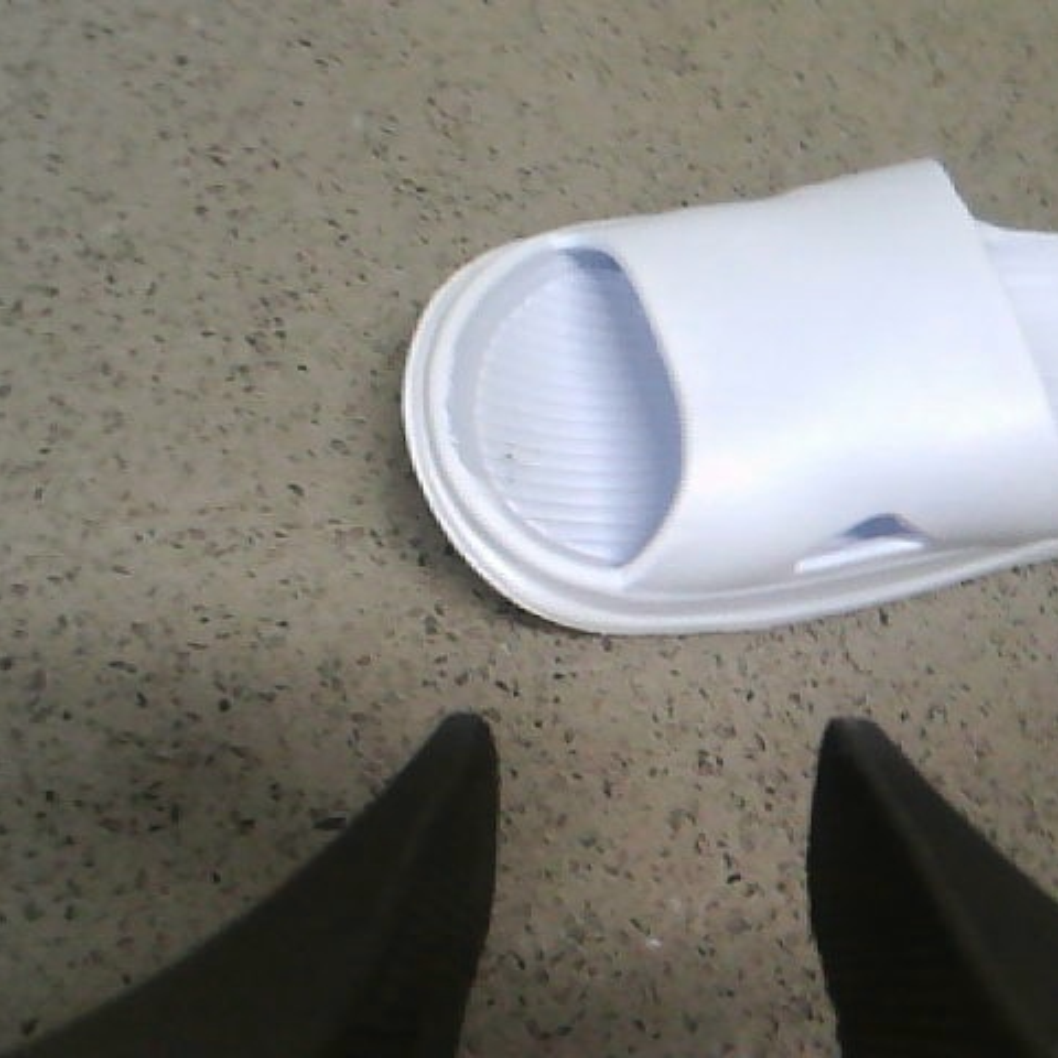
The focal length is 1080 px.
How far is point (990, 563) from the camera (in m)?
0.258
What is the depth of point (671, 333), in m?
0.212
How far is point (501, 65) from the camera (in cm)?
28.8
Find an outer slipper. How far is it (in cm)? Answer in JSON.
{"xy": [843, 395], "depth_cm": 21.3}
